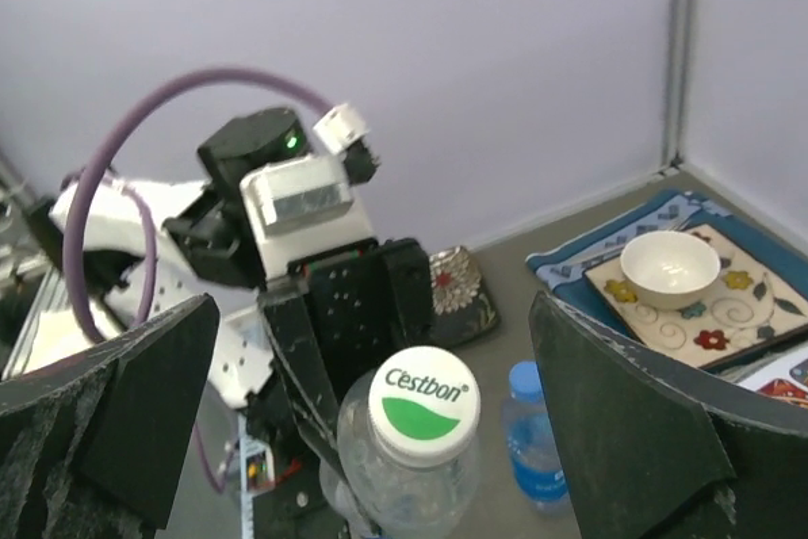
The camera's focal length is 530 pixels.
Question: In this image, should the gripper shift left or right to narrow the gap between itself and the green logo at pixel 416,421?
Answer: Right

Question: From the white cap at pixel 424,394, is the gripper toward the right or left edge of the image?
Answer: Left

